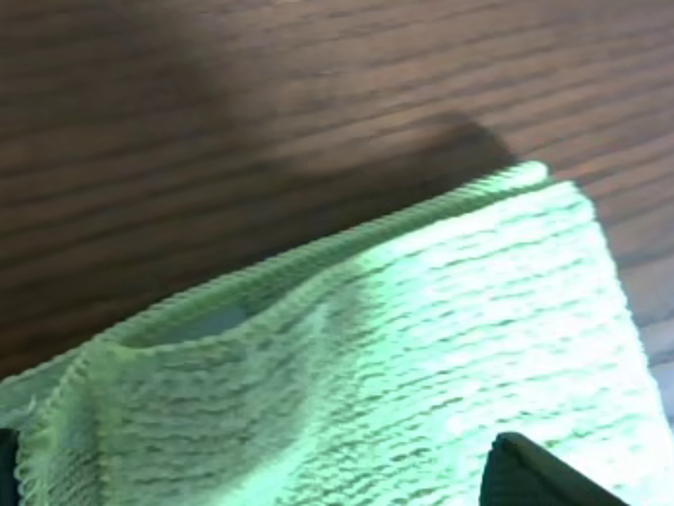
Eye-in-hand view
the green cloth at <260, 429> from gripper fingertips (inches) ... 0.6
